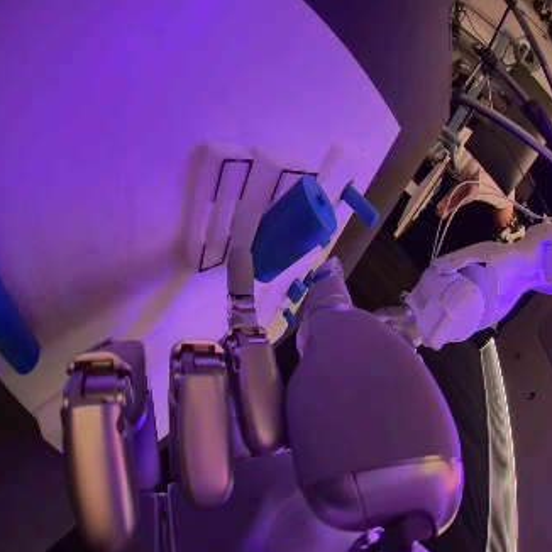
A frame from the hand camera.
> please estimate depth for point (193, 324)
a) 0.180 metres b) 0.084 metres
a)
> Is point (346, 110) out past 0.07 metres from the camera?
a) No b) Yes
b)
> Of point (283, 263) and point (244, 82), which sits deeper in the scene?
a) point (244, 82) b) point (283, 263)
b)
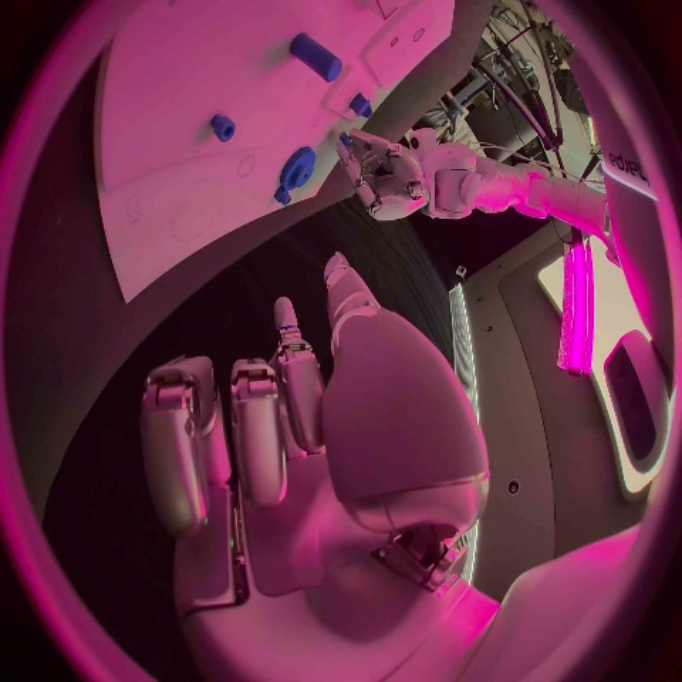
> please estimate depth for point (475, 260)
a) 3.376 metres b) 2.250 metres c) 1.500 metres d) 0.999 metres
b)
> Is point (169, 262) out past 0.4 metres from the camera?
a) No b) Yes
a)
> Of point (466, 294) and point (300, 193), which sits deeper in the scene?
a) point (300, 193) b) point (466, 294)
b)
